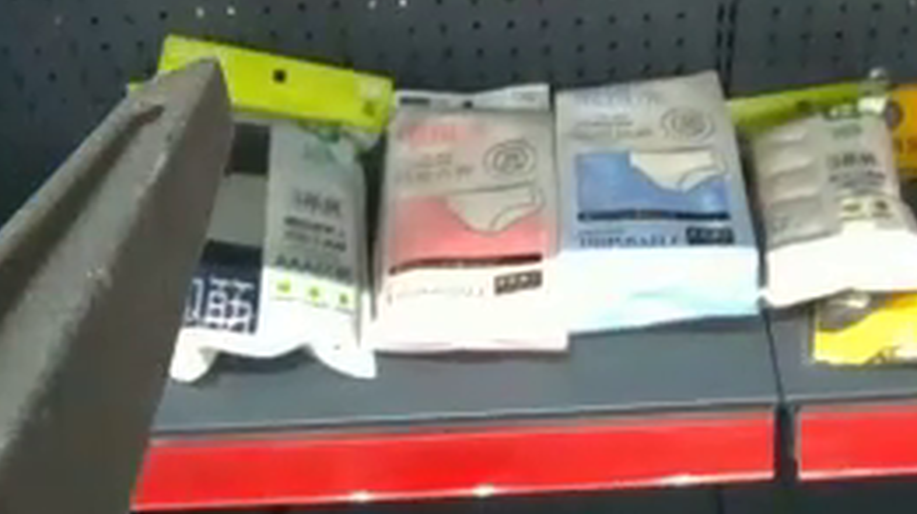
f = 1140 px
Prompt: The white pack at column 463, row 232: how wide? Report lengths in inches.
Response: 4.4 inches

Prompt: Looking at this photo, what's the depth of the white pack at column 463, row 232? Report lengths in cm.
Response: 72.0 centimetres

